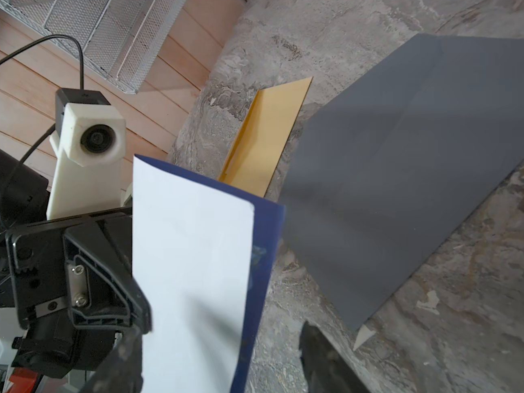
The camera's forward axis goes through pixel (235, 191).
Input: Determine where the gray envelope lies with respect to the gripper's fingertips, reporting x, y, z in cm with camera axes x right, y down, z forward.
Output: (14.8, -7.8, 12.6)
